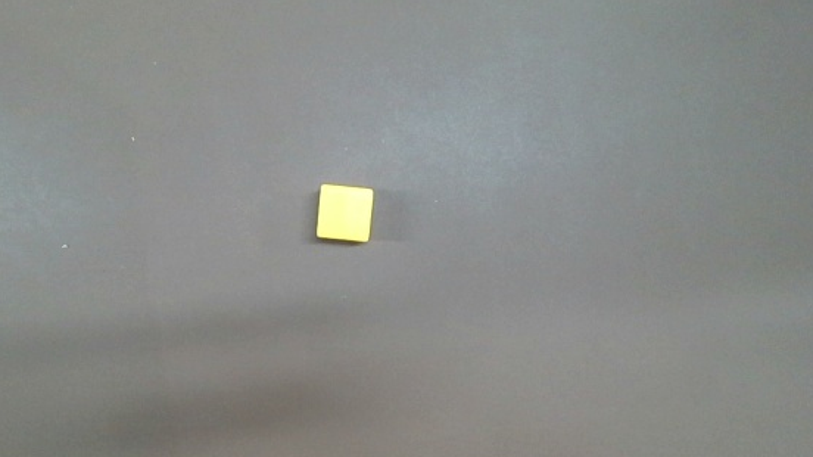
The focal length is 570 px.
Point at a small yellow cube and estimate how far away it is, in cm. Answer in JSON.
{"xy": [345, 207], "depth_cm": 55.5}
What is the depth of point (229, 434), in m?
0.634
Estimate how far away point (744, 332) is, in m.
0.601
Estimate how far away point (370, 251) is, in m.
0.598
